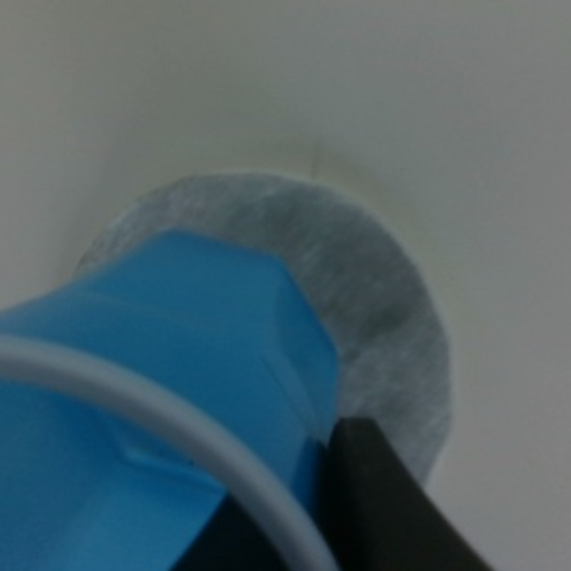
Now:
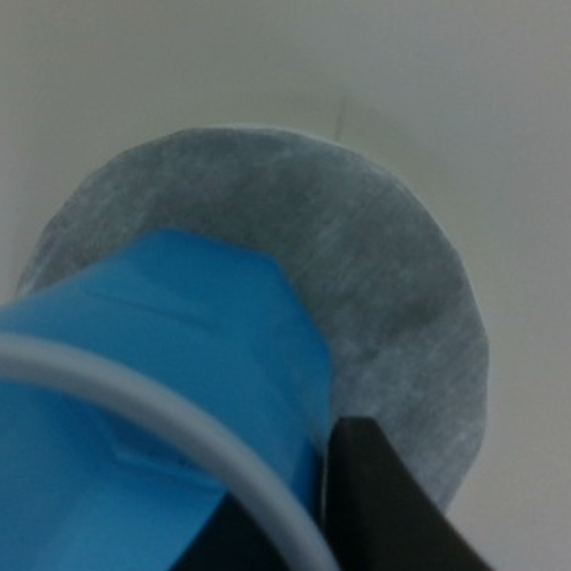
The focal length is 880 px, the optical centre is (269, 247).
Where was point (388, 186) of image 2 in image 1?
[358, 213]
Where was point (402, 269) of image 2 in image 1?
[373, 282]
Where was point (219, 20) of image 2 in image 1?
[210, 84]
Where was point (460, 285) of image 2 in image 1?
[424, 293]
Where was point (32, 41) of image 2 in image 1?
[58, 111]
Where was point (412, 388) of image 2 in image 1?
[387, 382]
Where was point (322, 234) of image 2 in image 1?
[305, 257]
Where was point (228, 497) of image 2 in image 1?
on the gripper
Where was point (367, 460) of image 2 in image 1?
on the gripper
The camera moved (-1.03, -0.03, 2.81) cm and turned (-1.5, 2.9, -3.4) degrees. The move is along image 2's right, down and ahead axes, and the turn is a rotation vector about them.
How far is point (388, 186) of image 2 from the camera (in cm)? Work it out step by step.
Same point in image 1: (358, 213)
Lens distortion: small
Without the rotation = (358, 213) rotated by (1.5, -2.9, 3.4) degrees = (316, 194)
Shift in x = 316 - 388 = -72 px
Pixels from centre = 316 - 269 = 47 px
Depth = (focal length * move right - pixels from centre * move ahead) / shift = (880 * (-1.03) - 47 * 2.81) / (-72) = (-906.4 - 132.07) / (-72) = -1038.47 / (-72) = 14.4 cm
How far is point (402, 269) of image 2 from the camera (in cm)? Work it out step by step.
Same point in image 1: (373, 282)
Lens distortion: small
Without the rotation = (373, 282) rotated by (1.5, -2.9, 3.4) degrees = (326, 264)
Shift in x = 326 - 402 = -76 px
Pixels from centre = 326 - 269 = 57 px
Depth = (focal length * move right - pixels from centre * move ahead) / shift = (880 * (-1.03) - 57 * 2.81) / (-76) = (-906.4 - 160.17) / (-76) = -1066.57 / (-76) = 14.0 cm
